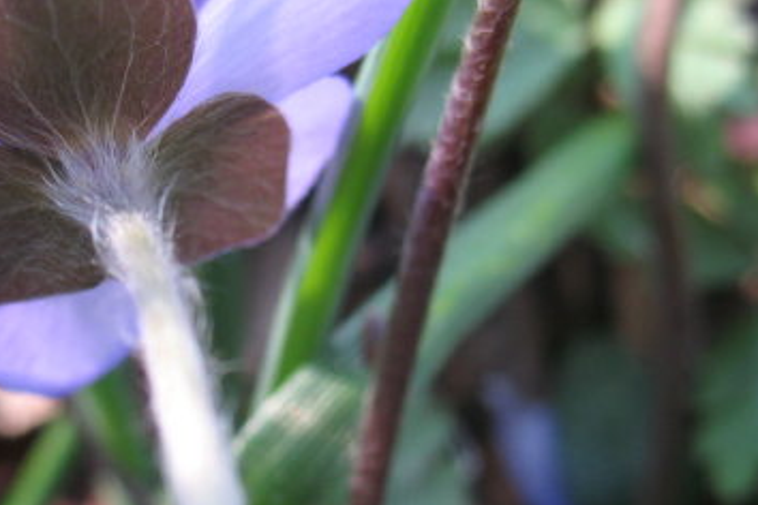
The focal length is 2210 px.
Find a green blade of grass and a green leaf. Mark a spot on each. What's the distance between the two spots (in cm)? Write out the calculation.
Green blade of grass: at (377, 133), depth ≈ 8.5 cm
Green leaf: at (521, 232), depth ≈ 10.5 cm
Difference across the image ≈ 1.0 cm
Depth difference = 10.5 - 8.5 = 2.0 cm
Straight-line distance = √(difference across the image² + depth difference²) = √(1.0² + 2.0²) = 2.2 cm
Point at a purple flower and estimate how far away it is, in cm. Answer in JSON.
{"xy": [48, 73], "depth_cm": 7.0}
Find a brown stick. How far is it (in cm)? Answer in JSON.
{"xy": [666, 165], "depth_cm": 11.2}
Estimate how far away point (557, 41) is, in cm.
11.7
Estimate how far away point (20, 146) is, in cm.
7.2
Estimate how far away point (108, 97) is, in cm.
7.1
